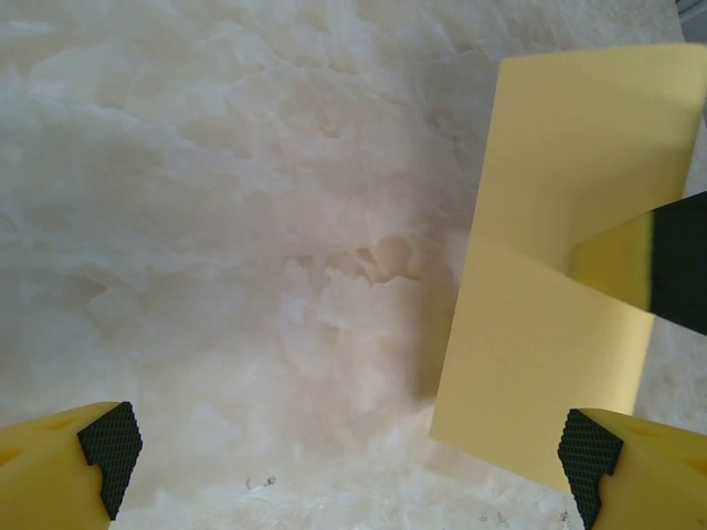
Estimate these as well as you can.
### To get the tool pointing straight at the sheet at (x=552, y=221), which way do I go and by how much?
Right: 8.7cm; up: 0.9cm

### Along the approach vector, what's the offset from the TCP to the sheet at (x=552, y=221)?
~10.7cm

